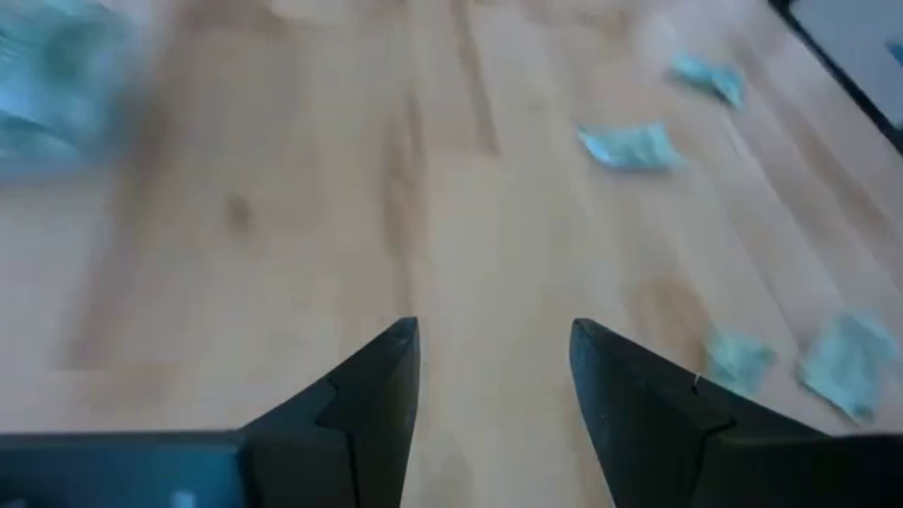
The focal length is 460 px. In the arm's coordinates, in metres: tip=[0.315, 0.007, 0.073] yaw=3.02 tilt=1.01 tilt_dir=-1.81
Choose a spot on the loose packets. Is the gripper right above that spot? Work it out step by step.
Loose packets: pixel (627, 146)
Going straight down, the gripper lands at: (449, 428)
Offset right in the picture ≈ 0.101 m
Offset up in the picture ≈ 0.162 m
Picture right, in the arm's axes = (cos(yaw), sin(yaw)) = (cos(3.02), sin(3.02)) = (-0.993, 0.121)
Picture up, in the arm's axes = (-sin(yaw), cos(yaw)) = (-0.121, -0.993)
Move = offset right · picture right + offset up · picture up = 0.101 · (-0.993, 0.121) + 0.162 · (-0.121, -0.993) = (-0.120, -0.149) m
Goal = tip + move = (0.315, 0.007) + (-0.120, -0.149) = (0.195, -0.142) m
Length of the move = √((-0.120)² + (-0.149)²) = 0.191 m
Lined up (within 0.02 m)? 0.191 ≥ 0.02, so no
